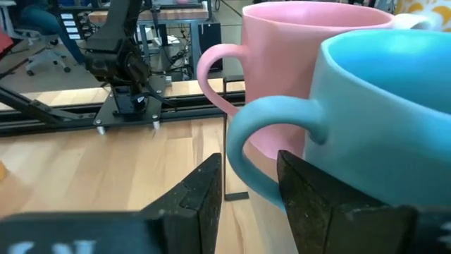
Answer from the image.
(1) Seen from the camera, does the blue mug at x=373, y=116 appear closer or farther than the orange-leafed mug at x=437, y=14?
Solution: closer
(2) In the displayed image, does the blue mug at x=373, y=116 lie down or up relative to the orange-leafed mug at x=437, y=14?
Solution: down
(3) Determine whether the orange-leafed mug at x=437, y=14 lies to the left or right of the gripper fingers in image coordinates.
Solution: right
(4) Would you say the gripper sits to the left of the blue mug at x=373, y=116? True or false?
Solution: True
